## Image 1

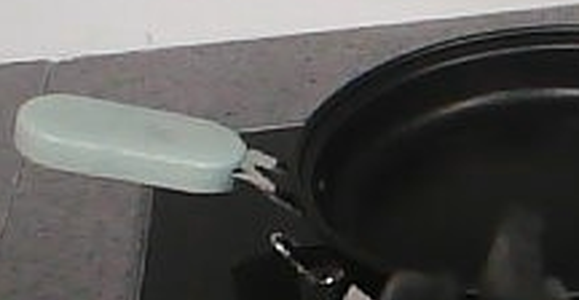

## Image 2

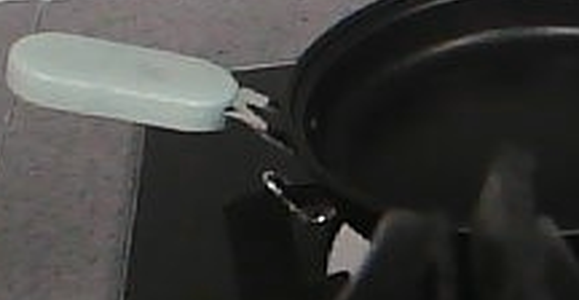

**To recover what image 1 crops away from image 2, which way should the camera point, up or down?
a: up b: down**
b

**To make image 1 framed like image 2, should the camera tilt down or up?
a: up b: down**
b

